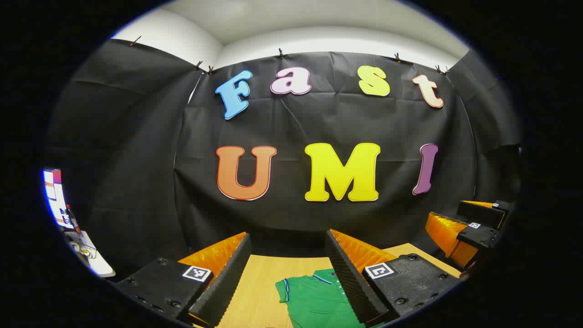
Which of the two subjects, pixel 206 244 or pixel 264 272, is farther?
pixel 206 244

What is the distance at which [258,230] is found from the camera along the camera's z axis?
1.829ft

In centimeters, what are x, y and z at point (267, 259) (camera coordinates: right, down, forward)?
(-10.1, 45.0, 49.2)

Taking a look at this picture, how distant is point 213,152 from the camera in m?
0.589

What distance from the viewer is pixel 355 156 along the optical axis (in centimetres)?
54.1

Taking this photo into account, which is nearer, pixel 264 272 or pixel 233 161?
pixel 264 272

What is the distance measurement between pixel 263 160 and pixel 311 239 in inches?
17.30

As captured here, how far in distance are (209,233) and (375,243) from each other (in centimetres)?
81.0

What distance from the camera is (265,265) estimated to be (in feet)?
1.456

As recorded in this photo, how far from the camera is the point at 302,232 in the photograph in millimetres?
556

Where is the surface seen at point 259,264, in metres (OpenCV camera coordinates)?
(-0.126, 0.449, 0.445)

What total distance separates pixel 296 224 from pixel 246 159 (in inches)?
14.55

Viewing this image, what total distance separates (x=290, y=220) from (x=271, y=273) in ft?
0.874

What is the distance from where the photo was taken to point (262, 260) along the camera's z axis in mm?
480

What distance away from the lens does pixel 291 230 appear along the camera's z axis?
0.556 m

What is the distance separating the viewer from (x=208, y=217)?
566 mm

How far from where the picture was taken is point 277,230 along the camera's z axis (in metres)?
0.556

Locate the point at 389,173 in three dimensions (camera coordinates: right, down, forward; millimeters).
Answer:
(421, 38, 524)

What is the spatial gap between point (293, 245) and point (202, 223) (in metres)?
0.452

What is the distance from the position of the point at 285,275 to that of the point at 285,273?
17 mm
